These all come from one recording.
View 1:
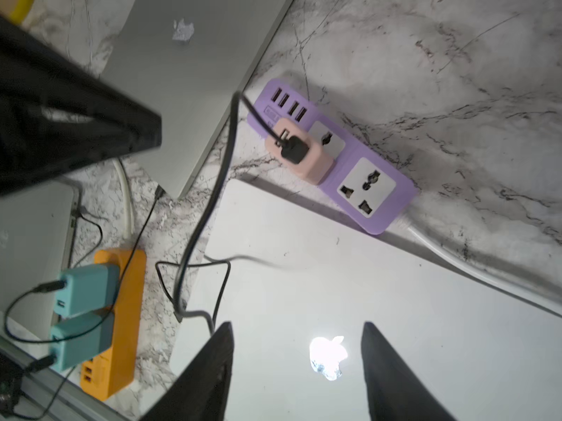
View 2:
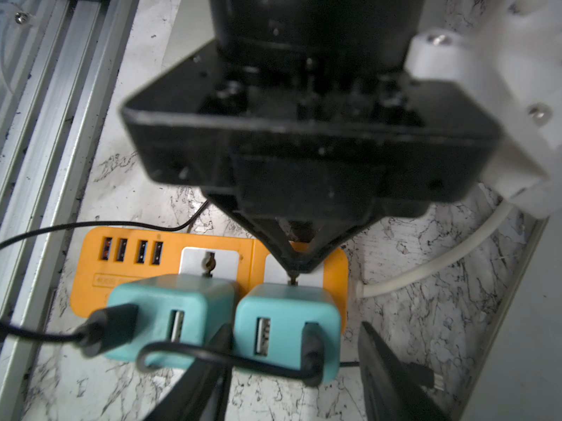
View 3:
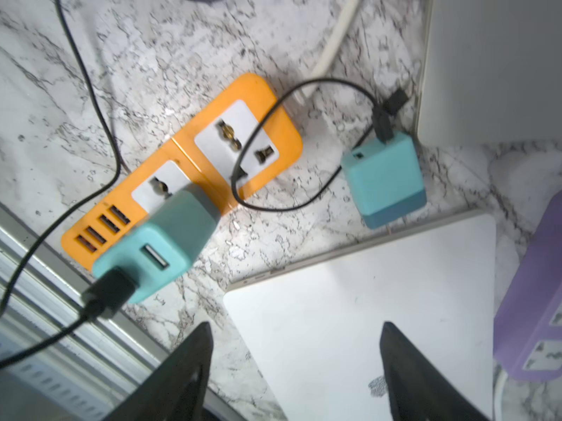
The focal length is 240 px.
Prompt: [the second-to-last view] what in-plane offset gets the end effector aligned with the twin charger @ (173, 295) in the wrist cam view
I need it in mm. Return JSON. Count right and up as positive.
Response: {"right_mm": -48, "up_mm": 18}

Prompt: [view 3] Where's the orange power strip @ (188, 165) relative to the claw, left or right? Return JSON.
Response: {"result": "left"}

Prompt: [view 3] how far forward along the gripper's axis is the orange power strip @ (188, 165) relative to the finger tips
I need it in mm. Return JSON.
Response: {"result_mm": 62}

